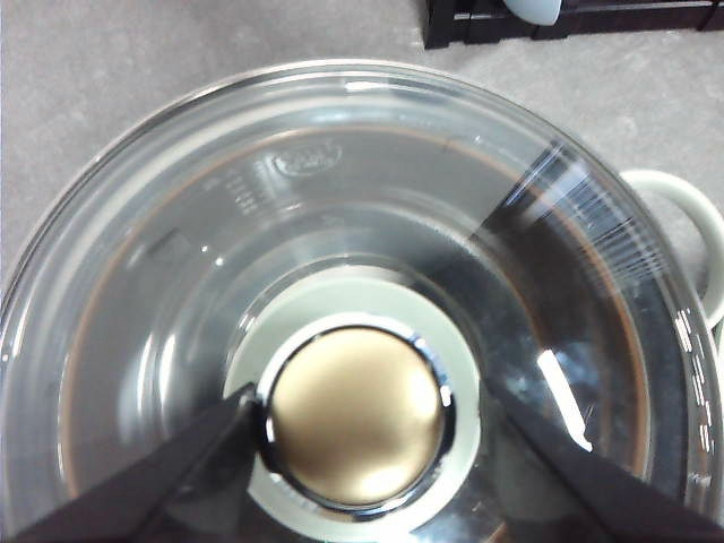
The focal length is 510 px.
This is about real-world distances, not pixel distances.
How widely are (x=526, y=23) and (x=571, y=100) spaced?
0.058 metres

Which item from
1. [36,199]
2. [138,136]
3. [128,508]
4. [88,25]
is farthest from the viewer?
[88,25]

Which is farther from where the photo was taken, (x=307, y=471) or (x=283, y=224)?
(x=283, y=224)

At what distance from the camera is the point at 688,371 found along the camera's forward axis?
0.583 ft

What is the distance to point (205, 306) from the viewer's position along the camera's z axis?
24.6 centimetres

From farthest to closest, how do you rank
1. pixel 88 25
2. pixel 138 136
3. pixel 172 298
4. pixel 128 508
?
pixel 88 25 > pixel 172 298 > pixel 138 136 > pixel 128 508

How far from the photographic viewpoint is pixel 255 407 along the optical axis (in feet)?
0.379

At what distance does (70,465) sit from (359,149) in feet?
0.506

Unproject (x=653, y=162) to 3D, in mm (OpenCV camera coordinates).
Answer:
(182, -71, 340)

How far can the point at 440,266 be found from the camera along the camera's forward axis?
0.269m

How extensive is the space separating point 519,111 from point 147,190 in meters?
0.137

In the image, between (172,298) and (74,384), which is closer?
(74,384)

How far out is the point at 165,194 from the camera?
187mm

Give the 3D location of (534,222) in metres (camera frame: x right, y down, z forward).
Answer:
(0.066, -0.020, 0.214)

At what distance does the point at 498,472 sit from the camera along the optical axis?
110mm

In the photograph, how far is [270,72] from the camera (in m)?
0.185

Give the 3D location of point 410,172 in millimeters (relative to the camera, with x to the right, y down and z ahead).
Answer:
(14, -41, 217)

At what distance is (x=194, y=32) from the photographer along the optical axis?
1.121ft

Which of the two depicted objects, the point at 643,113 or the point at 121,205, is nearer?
the point at 121,205

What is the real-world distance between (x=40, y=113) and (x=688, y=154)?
42.1cm

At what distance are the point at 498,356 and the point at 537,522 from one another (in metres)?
0.176

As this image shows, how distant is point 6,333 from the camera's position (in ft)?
0.549

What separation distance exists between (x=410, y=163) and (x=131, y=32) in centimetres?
24.5
